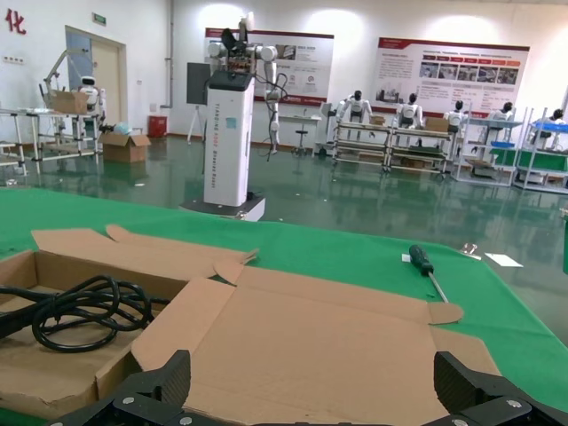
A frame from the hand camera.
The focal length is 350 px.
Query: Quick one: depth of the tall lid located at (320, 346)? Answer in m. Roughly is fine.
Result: 0.3 metres
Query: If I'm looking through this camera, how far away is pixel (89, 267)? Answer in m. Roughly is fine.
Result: 0.5 metres
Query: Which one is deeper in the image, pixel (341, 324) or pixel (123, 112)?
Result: pixel (123, 112)
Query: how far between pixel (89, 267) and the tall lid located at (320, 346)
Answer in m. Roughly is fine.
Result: 0.3 metres
